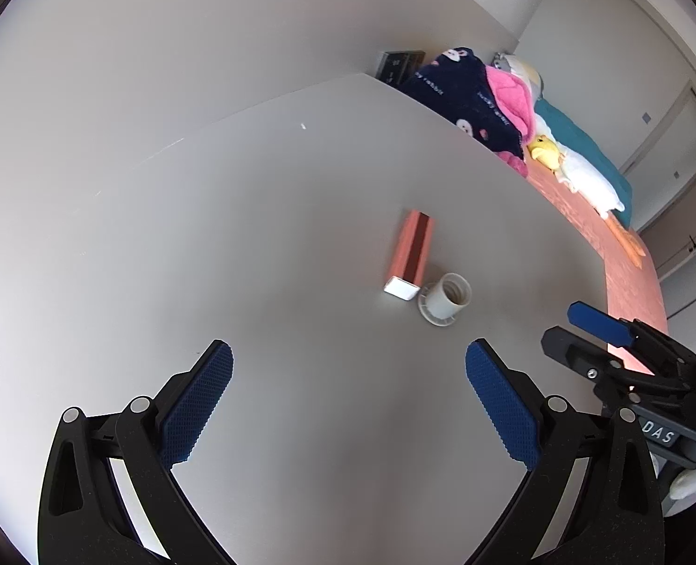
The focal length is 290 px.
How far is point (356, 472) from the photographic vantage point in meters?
0.133

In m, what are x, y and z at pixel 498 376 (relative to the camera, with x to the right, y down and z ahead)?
(0.049, 0.031, 0.082)

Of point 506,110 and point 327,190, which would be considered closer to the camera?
point 327,190

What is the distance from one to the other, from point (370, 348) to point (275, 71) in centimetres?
28.1

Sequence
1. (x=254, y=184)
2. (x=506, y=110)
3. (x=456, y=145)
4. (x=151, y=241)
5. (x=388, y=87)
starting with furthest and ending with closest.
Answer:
1. (x=506, y=110)
2. (x=388, y=87)
3. (x=456, y=145)
4. (x=254, y=184)
5. (x=151, y=241)

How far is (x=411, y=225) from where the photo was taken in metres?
0.198

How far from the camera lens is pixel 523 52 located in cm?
158.3

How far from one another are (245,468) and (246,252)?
0.422 feet

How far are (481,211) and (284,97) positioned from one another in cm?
25.0

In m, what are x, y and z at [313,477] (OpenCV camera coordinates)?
(-0.018, 0.103, 0.126)

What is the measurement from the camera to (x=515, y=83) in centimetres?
39.8

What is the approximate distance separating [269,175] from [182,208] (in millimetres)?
73

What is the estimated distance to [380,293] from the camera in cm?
18.8

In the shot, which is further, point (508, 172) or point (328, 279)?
point (508, 172)

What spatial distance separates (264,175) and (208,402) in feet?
0.581

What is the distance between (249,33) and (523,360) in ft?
1.182

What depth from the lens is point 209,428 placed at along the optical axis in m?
0.123

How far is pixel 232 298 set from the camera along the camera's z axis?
15.9cm

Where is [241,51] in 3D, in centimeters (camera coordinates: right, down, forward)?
(-9.5, -20.2, 17.9)

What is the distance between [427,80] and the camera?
42.6cm

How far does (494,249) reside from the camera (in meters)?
0.244

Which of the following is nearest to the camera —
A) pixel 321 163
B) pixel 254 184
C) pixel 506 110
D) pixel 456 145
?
pixel 254 184

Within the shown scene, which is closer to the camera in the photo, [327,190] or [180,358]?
[180,358]
